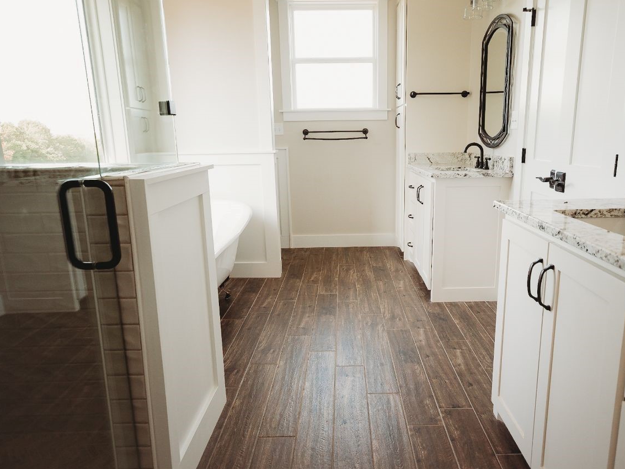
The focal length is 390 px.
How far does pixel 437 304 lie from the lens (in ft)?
8.45

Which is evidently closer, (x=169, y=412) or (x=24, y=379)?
(x=24, y=379)

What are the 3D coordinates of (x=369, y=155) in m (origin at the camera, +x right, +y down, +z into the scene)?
(0.59, -0.79, 3.86)

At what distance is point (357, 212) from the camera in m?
4.01

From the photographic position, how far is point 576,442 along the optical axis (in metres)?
0.92

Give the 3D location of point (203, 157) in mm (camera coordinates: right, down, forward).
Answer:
(-847, -613, 3168)

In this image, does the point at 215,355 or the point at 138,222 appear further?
the point at 215,355

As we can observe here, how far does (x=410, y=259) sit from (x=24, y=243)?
289 centimetres

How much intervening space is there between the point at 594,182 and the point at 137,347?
1825 mm

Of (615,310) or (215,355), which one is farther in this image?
(215,355)

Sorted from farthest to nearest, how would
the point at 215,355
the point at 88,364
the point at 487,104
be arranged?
the point at 487,104, the point at 215,355, the point at 88,364

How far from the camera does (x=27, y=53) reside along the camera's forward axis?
2.92 ft

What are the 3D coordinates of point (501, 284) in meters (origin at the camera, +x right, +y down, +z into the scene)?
(0.70, 0.18, 1.38)

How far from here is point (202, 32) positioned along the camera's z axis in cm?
297

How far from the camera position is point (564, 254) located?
3.15 ft

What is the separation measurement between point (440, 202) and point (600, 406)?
1701 millimetres

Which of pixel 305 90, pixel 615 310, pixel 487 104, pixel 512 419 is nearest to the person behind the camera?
pixel 615 310

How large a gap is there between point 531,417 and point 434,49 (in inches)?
110

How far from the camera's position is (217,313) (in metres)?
1.59

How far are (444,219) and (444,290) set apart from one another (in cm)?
50

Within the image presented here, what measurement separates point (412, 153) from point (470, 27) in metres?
1.08

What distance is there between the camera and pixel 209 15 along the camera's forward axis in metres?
2.94

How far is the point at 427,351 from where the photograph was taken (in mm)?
2028
